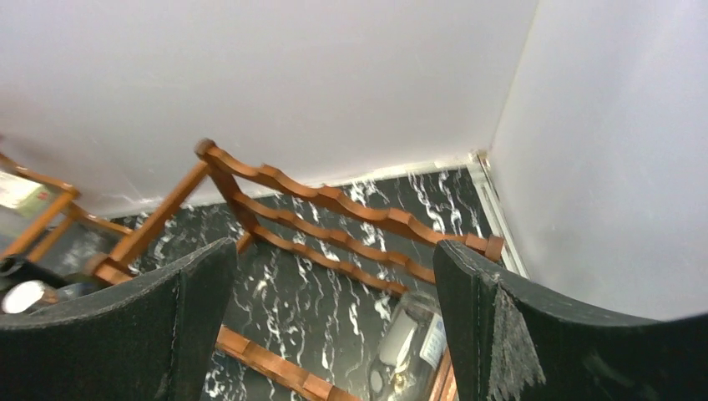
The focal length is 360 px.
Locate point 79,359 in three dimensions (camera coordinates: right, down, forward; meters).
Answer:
(-0.048, 0.027, 0.062)

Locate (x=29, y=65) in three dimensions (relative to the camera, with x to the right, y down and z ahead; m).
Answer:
(-0.496, -0.211, 0.546)

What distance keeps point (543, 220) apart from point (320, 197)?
0.391 metres

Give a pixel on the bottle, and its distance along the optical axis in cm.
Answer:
(410, 351), 51.5 cm

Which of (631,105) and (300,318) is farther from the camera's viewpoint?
(300,318)

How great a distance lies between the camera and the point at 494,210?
741 mm

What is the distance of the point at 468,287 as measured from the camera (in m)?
0.108

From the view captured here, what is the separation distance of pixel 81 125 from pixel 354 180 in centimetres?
52.4

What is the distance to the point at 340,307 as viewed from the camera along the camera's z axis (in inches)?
25.31

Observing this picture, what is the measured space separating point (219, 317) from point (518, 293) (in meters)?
0.100

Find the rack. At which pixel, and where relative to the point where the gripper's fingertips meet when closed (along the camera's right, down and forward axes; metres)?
(333, 205), offset (-0.020, -0.017, 0.322)

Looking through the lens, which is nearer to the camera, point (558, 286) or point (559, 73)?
point (559, 73)

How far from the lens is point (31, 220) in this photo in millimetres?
623

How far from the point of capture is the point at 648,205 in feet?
1.252

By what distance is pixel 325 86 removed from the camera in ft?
2.101

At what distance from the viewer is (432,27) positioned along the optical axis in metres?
0.573

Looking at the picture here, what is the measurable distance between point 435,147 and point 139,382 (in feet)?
2.533

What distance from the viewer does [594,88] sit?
1.450 ft
